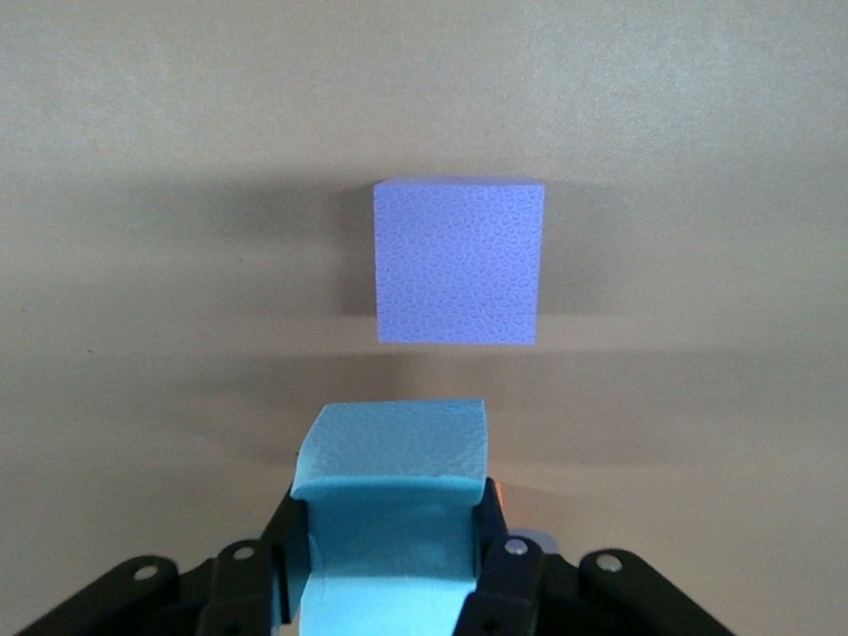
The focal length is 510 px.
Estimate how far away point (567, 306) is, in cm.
24.9
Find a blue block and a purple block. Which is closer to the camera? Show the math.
Blue block: pixel (388, 512), depth ≈ 14.1 cm
Purple block: pixel (459, 261), depth ≈ 18.4 cm
Compare the depths: 14.1 < 18.4
Closer: blue block
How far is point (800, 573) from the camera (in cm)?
29.0
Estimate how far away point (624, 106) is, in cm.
21.9
